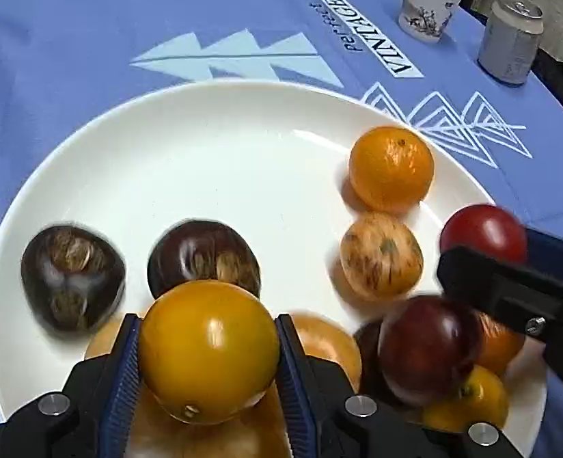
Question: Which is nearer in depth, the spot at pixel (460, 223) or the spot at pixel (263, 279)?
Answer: The spot at pixel (460, 223)

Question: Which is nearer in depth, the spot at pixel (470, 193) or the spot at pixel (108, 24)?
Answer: The spot at pixel (470, 193)

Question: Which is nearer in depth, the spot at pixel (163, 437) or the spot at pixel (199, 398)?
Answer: The spot at pixel (199, 398)

